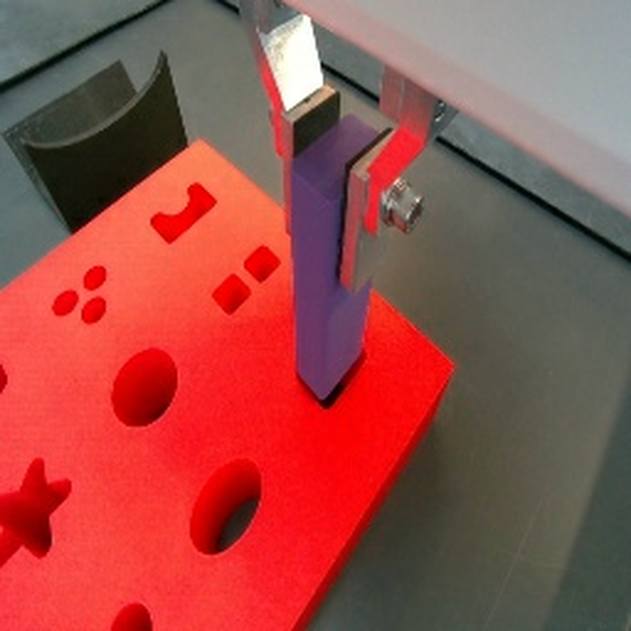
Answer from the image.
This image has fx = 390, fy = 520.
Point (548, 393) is 0.0 cm above the table.
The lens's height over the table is 23.1 cm.
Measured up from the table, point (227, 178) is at 4.9 cm.
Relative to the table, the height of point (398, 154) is 16.6 cm.
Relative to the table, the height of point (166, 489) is 5.0 cm.
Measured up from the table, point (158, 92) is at 5.6 cm.
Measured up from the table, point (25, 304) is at 5.0 cm.
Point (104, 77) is 3.4 cm above the table.
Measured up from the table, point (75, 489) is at 5.0 cm.
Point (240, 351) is 5.0 cm above the table.
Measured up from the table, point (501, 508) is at 0.0 cm.
